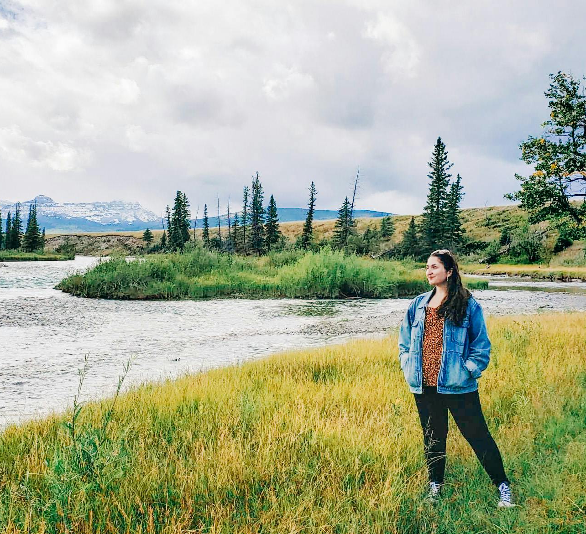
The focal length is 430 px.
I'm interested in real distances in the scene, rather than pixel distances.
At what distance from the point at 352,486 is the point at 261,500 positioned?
69 cm

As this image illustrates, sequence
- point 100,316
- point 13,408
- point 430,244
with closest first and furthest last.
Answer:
point 13,408 → point 100,316 → point 430,244

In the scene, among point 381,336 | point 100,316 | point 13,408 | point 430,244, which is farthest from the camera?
point 430,244

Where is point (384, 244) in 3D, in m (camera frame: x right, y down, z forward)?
(15.80, -3.88, 73.17)

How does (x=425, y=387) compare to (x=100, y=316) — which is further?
(x=100, y=316)

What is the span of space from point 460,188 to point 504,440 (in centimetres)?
6695

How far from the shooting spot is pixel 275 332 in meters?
12.3

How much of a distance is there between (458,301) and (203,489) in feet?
7.60

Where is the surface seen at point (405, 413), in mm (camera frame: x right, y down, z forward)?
(1251, 1628, 4662)

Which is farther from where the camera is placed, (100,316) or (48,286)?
(48,286)

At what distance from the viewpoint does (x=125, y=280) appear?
70.7 ft

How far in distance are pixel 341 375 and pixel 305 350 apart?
231cm

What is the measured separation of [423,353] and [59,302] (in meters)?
17.5

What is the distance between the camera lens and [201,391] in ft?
17.5

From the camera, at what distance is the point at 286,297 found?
2246 cm

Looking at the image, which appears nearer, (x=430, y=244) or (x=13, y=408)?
(x=13, y=408)

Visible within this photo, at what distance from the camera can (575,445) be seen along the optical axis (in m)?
3.84

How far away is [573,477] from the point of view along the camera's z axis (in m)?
3.27

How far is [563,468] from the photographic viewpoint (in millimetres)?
3465

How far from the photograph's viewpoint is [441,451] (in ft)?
11.0

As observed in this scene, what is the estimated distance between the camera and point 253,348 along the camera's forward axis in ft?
32.9

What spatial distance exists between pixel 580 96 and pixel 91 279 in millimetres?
27842

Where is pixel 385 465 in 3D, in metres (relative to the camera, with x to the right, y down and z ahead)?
(0.76, 1.62, 3.42)
